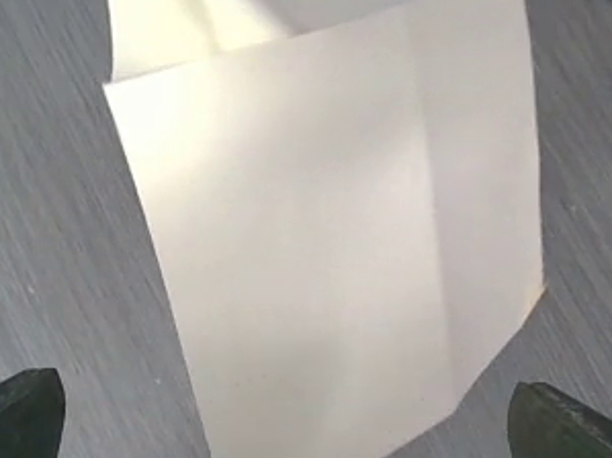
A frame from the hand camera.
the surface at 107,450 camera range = 36.5 centimeters
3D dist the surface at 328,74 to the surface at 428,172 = 3.9 centimeters
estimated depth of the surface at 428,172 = 19.3 centimeters
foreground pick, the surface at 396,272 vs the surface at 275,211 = the surface at 275,211
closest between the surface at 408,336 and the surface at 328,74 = the surface at 328,74
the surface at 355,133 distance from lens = 17.5 centimeters
